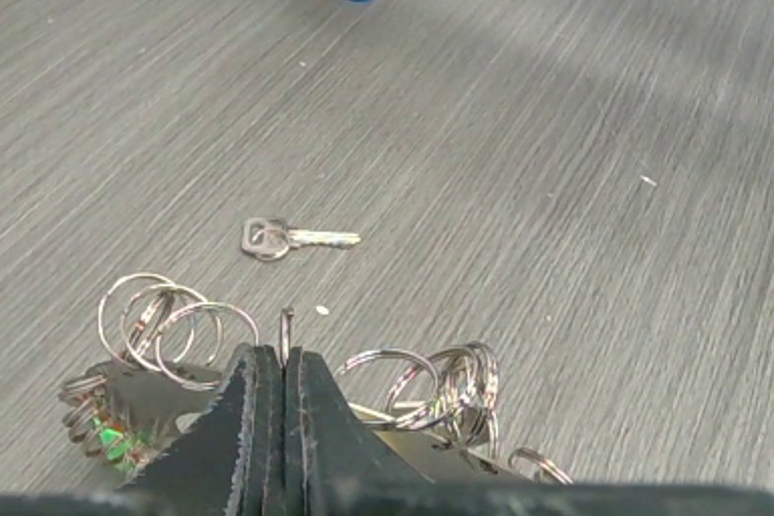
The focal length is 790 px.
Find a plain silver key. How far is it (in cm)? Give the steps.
Pixel: (299, 238)
Edges: (240, 239), (359, 239)
Apparent size = 359 - 240 = 119 px
Actual size: about 5.3 cm
Depth = focal length * actual size / apparent size = 790 * 5.3 / 119 = 35.2 cm
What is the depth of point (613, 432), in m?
0.300
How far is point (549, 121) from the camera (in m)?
0.418
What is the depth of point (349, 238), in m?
0.358
